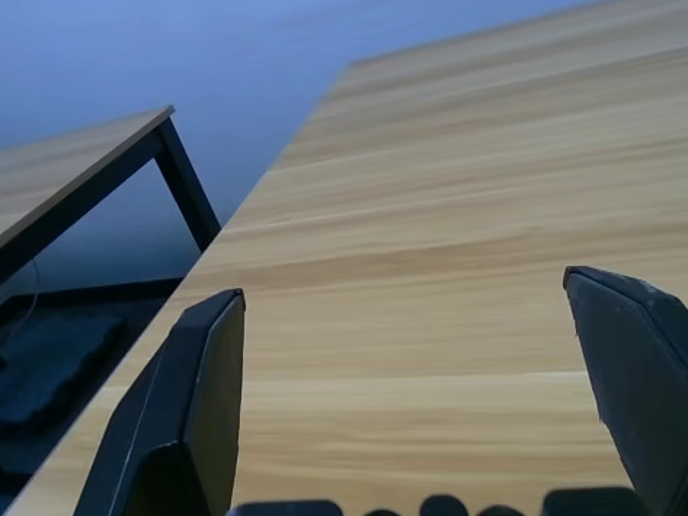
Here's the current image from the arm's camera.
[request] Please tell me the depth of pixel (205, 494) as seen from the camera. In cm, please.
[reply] 8.2 centimetres
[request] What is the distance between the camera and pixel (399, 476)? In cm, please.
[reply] 22.4 centimetres
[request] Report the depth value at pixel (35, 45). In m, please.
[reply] 1.316 metres
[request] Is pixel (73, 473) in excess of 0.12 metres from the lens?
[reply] Yes
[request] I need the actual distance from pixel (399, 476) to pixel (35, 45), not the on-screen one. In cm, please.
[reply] 143.6 centimetres
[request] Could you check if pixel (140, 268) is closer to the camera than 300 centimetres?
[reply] Yes
